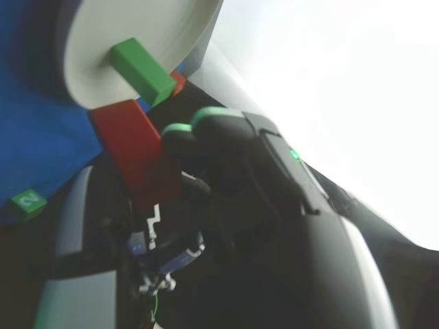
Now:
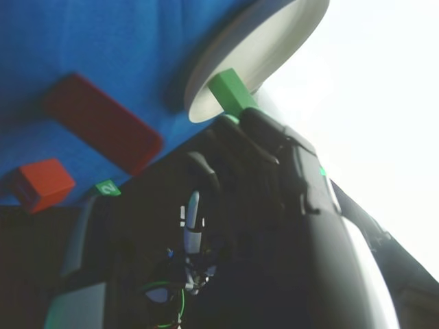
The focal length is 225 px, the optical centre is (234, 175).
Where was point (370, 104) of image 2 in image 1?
[318, 66]
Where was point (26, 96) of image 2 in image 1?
out of view
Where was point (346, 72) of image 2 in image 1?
[289, 34]
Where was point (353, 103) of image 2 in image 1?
[302, 68]
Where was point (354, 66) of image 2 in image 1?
[295, 25]
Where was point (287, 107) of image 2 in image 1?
[237, 81]
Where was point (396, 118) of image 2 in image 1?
[346, 79]
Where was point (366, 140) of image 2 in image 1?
[321, 107]
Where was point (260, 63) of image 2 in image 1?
[179, 31]
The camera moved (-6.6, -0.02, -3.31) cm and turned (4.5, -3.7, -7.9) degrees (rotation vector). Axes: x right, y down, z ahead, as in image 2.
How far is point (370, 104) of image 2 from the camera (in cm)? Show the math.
In image 1: (318, 66)
Lens distortion: small
Without the rotation = (318, 66) rotated by (-4.5, 3.7, 7.9) degrees = (345, 98)
Parallax in x = 345 - 370 = -25 px
Pixels from centre = 345 - 234 = 111 px
Depth = (focal length * move right - pixels from centre * move ahead) / parallax = (225 * (-6.6) - 111 * (-3.31)) / (-25) = (-1485 - (-367.41)) / (-25) = -1117.59 / (-25) = 44.7 cm
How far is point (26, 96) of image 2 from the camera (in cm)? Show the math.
In image 1: out of view, so can't triangulate
Depth ≈ 11.6 cm
